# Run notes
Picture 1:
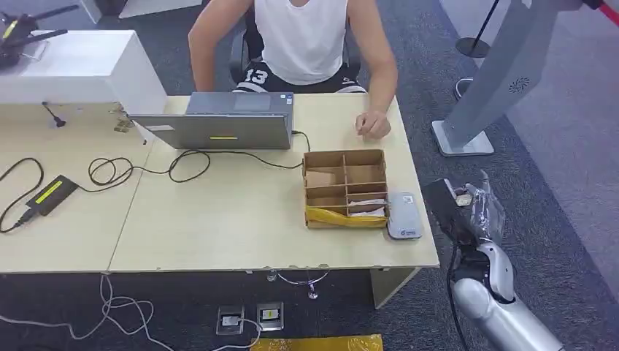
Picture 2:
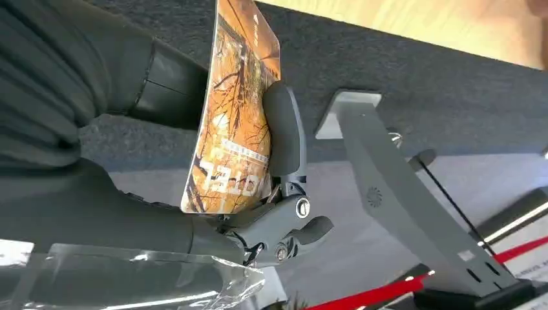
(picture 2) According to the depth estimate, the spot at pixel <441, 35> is 320 mm from the camera.
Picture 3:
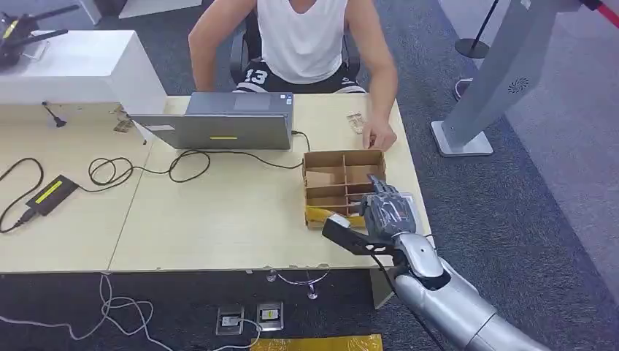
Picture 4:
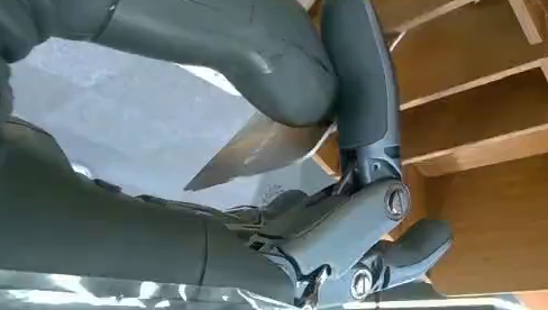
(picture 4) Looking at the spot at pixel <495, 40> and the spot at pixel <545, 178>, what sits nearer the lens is the spot at pixel <495, 40>.
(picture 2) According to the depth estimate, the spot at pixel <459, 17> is 308 mm from the camera.
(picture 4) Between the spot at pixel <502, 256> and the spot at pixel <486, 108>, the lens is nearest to the spot at pixel <486, 108>.
